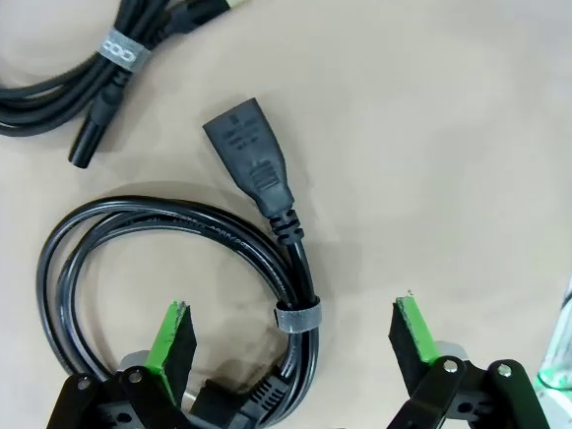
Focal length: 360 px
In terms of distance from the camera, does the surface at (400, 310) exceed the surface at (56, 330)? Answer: No
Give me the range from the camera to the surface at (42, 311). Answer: I'd estimate 15.6 centimeters.
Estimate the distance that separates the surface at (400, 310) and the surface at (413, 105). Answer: Just about 8.8 centimeters.
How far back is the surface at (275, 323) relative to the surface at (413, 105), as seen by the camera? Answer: The surface at (275, 323) is 2.8 centimeters farther back.
